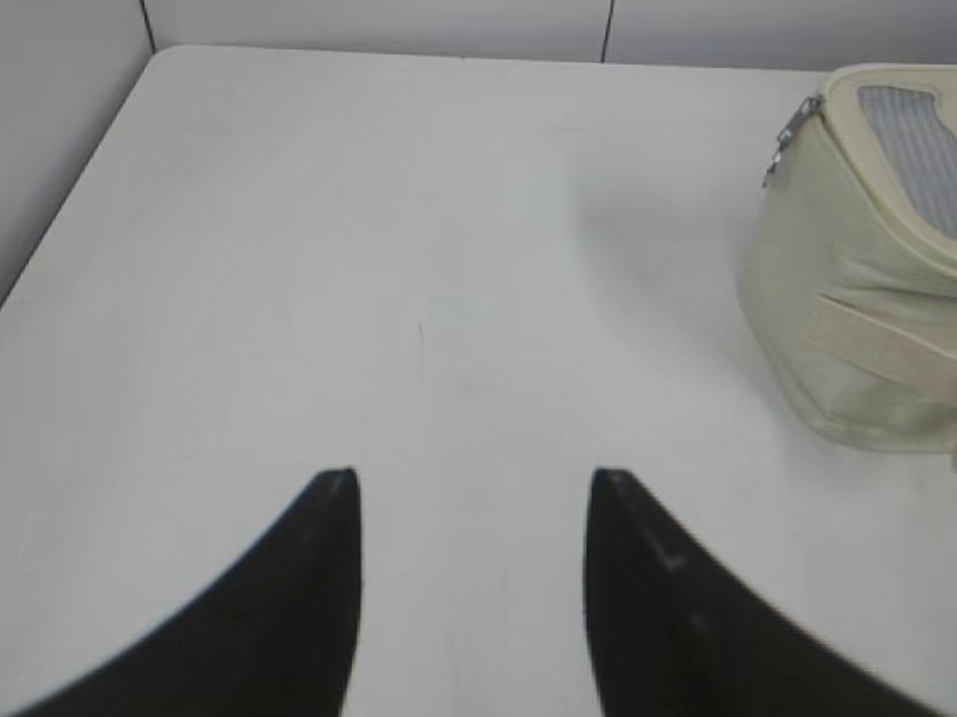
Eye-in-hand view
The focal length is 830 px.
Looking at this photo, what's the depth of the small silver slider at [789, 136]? 442 millimetres.
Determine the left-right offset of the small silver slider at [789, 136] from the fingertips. 172 millimetres to the right.
